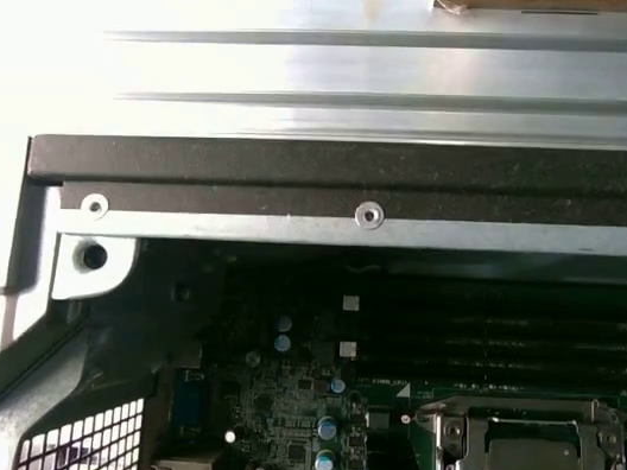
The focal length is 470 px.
depth to pixel 125,313 (centimetres): 11.6
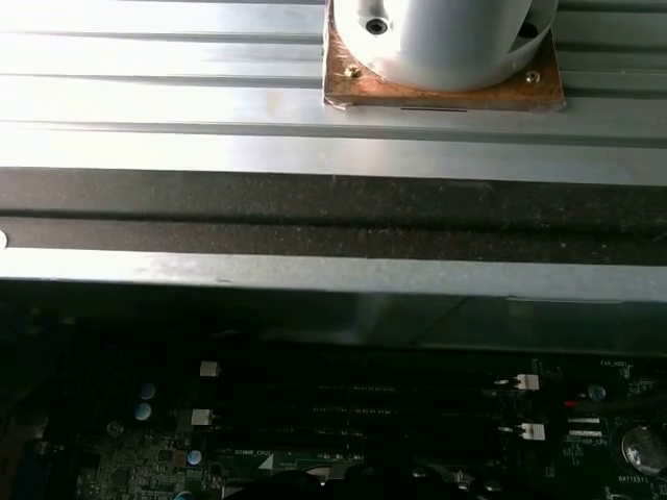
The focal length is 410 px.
depth to pixel 388,231 (centimetres): 6.3
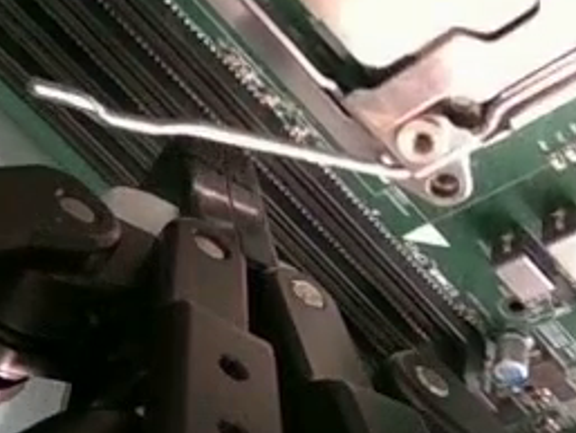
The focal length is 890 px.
depth to pixel 449,286 (centimetres): 18.4
